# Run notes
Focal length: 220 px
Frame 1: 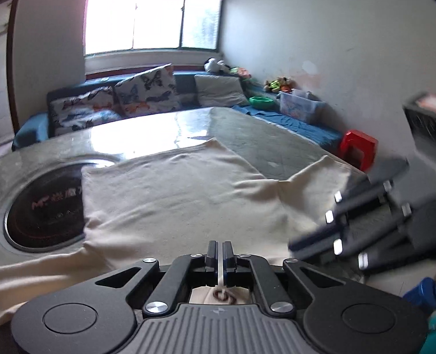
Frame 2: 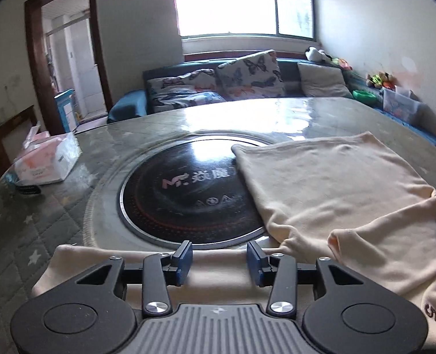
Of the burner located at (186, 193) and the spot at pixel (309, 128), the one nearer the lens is the burner located at (186, 193).
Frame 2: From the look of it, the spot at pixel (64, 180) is 309 millimeters from the camera.
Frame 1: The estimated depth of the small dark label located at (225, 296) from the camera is 161 millimeters.
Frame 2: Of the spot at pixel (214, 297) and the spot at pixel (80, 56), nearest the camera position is the spot at pixel (214, 297).
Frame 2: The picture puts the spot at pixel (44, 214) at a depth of 236 millimeters.
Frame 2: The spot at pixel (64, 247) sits 149 millimeters from the camera.
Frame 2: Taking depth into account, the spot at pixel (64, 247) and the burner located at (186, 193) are 155 millimeters apart.
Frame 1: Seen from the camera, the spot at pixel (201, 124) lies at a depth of 607 millimeters.
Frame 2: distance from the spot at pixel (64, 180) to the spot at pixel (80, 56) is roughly 4355 millimeters
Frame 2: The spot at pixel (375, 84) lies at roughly 1701 millimeters from the camera.
